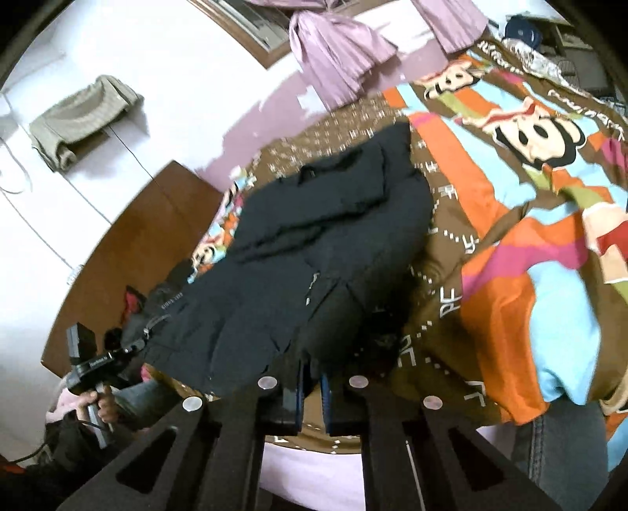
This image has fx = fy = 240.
Depth of the point at <305, 461> from the viewer (meters)? Roughly is fine. -> 0.31 meters
am i right that the point at <373, 201> is further from camera than the point at <456, 390>
Reply YES or NO. -> YES
How far away does the point at <272, 114> sit from the point where this was shot (meters)? Roughly is fine. -> 1.16 meters
What's the depth to the point at <489, 410> (meters)? Roughly is fine. -> 0.11 meters
Depth of the point at <194, 236> from the viewer (meters)? Roughly is fine. -> 1.30 meters
Could you estimate how far the point at <223, 130> is from the camera (meters)? Roughly is fine. -> 1.24 meters
Find the real distance, not the image one, between the point at <305, 461> and the point at <194, 236>. Measure in meters. Roughly is fine. -> 1.31 meters
